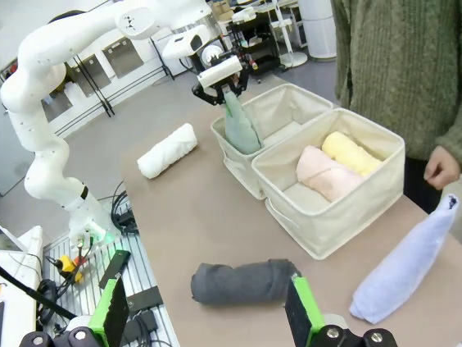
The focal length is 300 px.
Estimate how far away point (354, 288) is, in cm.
49.8
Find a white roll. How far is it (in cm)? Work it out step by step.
Location: (180, 143)
Edges: (140, 172), (193, 132)
Span in the image = sqrt((193 - 140)**2 + (172 - 132)**2) = 66 px
Actual span ~ 21.6 cm
Distance from the camera = focal length * actual span / span in the image = 300 * 21.6 / 66 = 98.2 cm
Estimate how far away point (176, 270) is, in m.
0.69
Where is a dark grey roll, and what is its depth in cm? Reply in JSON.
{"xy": [257, 282], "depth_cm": 51.1}
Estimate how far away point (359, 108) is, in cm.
69.1
